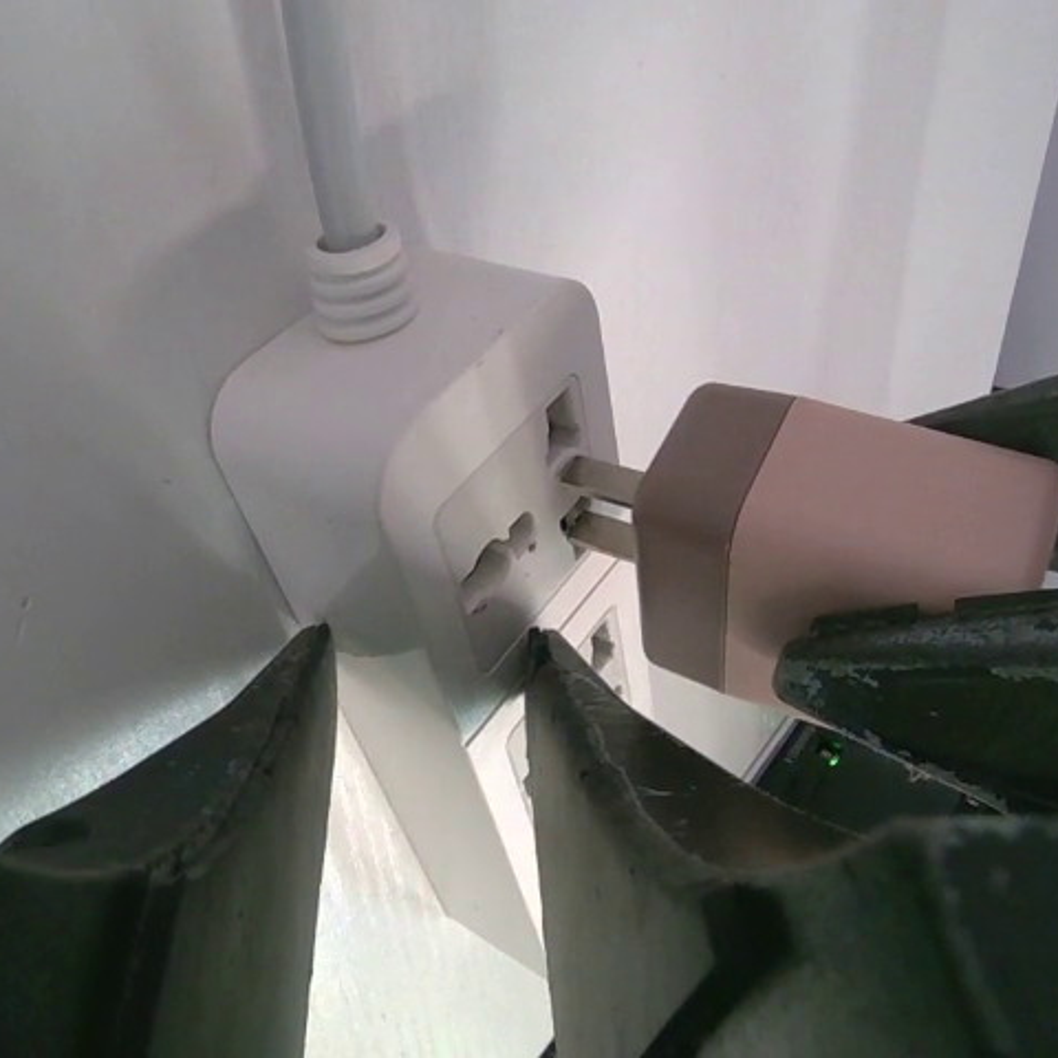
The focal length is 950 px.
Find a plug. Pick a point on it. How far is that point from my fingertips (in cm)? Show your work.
Where the fingertips would meet: at (429, 645), depth ≈ 14.9 cm
Plug: at (821, 508), depth ≈ 10.9 cm
Forward = object depth − fingertip depth = 10.9 − 14.9 = -4.0 cm
Right of the fingertips ≈ 4.5 cm
Down from the fingertips ≈ -2.1 cm
Distance = √(forward² + right² + down²) = √((-4.0)² + 4.5² + (-2.1)²) = 6.4 cm
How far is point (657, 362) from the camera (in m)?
0.22
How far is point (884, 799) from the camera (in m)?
0.39
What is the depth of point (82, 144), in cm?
10.1
